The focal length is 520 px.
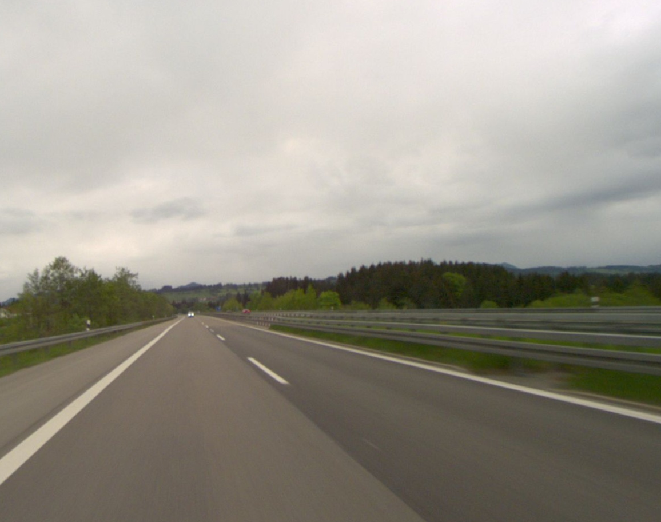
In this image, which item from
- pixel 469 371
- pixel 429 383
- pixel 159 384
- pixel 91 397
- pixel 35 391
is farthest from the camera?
pixel 469 371

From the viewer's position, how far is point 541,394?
36.1ft

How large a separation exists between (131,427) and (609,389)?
7636mm

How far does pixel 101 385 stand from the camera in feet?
35.8

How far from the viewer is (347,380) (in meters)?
12.5

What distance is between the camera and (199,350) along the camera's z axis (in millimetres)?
20935

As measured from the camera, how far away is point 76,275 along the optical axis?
6353 centimetres

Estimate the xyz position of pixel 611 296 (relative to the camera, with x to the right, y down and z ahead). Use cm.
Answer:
(1883, 289, 4400)

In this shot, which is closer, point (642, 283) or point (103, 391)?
point (103, 391)

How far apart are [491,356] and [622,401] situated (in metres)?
3.84

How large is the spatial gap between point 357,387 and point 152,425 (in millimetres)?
5280

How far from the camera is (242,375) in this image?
518 inches

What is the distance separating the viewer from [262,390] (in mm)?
10641

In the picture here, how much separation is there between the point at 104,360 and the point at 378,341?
982cm

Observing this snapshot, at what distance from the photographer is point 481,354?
13.2 m

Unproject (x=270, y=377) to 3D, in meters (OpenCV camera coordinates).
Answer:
(-1.53, 2.87, 12.80)

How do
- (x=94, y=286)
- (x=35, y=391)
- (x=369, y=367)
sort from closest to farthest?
1. (x=35, y=391)
2. (x=369, y=367)
3. (x=94, y=286)

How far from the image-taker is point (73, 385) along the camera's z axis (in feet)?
36.1

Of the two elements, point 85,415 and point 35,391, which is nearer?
point 85,415

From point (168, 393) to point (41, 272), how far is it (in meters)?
36.0

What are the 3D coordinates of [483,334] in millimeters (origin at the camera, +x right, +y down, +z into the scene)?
(4027, 2146, 16397)

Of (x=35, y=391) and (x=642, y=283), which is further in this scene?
(x=642, y=283)

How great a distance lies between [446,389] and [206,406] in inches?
202
